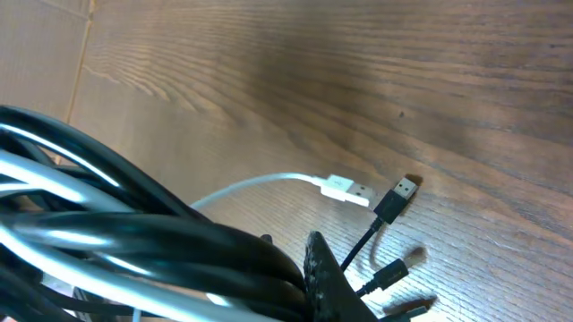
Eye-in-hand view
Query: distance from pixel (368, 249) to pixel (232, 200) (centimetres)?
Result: It's about 16.1 cm.
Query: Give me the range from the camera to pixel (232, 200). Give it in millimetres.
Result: That's 323 mm.
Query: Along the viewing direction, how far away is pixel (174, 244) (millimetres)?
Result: The camera is 69 mm from pixel (174, 244).
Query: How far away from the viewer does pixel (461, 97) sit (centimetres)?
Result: Estimated at 18.9 cm.
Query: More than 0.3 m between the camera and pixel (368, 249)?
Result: nope
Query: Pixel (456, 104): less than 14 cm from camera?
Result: nope
